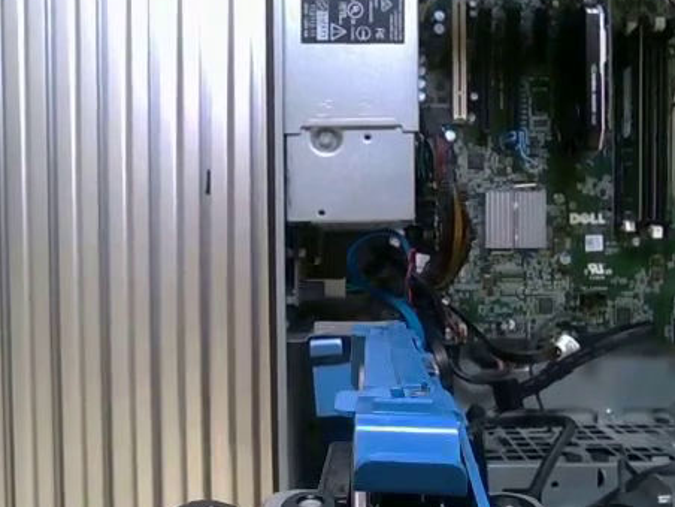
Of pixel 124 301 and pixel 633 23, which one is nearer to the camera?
pixel 633 23

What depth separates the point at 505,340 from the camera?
0.42m

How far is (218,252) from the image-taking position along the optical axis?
18.01 inches

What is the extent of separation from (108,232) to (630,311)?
15.75 inches

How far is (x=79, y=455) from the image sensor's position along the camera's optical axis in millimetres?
457

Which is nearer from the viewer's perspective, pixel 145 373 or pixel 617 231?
pixel 617 231

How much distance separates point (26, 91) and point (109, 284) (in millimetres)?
162

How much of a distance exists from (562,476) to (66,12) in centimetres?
48.4

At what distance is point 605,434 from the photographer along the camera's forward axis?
0.41 meters

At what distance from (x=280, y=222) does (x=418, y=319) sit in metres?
0.11

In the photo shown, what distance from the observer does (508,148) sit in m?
0.43

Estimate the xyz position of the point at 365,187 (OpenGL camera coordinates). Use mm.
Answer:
(14, 32, -289)

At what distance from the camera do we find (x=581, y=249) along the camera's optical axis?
42.9 cm

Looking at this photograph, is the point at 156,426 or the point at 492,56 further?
the point at 156,426

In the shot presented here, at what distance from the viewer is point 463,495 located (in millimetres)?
103

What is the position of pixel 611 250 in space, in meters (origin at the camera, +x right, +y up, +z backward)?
(0.201, 0.002, -0.428)

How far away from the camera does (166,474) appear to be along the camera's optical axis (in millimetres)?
457

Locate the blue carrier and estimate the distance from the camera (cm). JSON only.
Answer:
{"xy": [412, 503], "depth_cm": 10.6}
